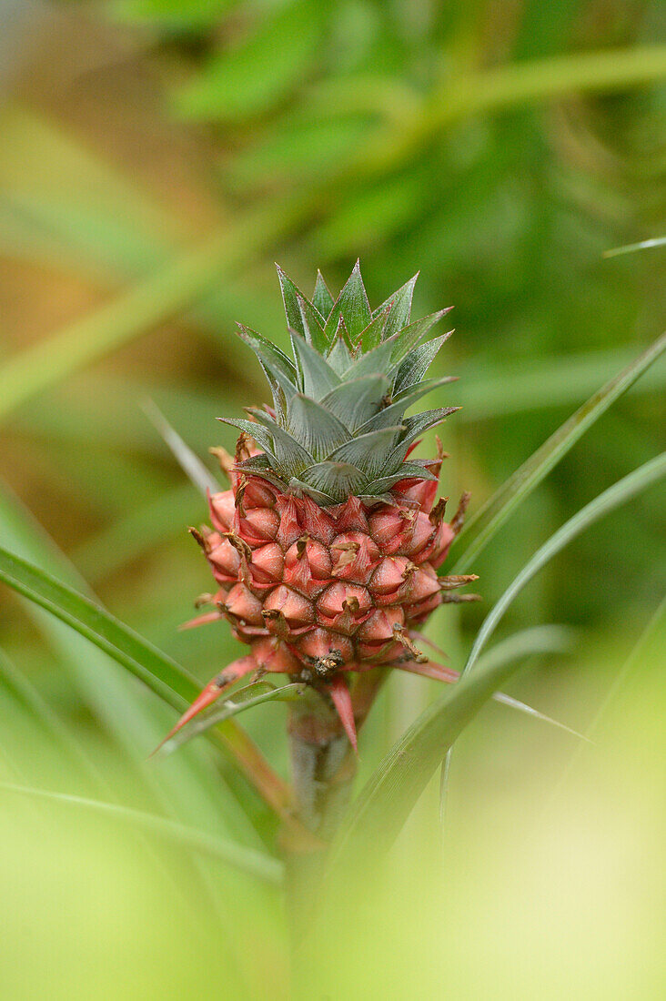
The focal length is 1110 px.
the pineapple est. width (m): 0.070
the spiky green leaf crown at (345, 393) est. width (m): 0.067
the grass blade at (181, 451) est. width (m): 0.006
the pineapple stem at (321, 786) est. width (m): 0.018
